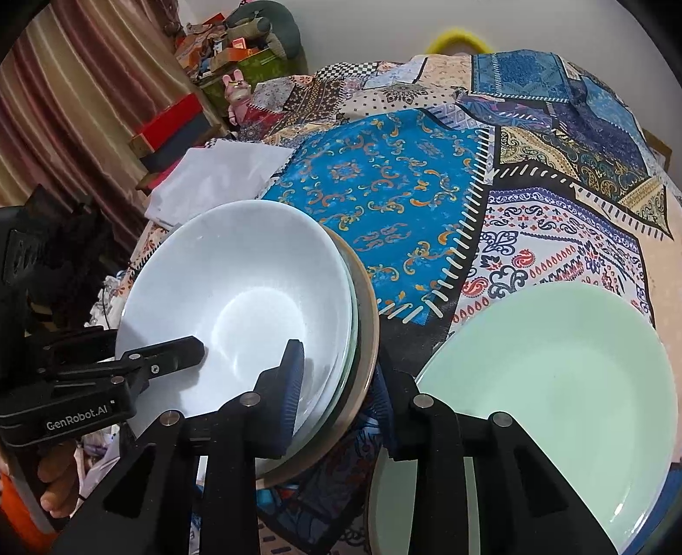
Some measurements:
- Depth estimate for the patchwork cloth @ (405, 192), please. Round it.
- 22cm
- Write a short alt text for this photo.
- Black grippers hold dishes above a bed or table covered with a colourful patterned cloth.
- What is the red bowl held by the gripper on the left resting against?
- The bowl at the left gripper is white, not red, and it is stacked against other dishes.
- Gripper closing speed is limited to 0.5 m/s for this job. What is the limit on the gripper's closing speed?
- The gripper's closing speed is limited to 0.5 m/s.
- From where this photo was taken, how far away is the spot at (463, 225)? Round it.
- 18cm
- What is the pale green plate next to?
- The pale green plate is next to the stack of dishes with a white bowl at the front.
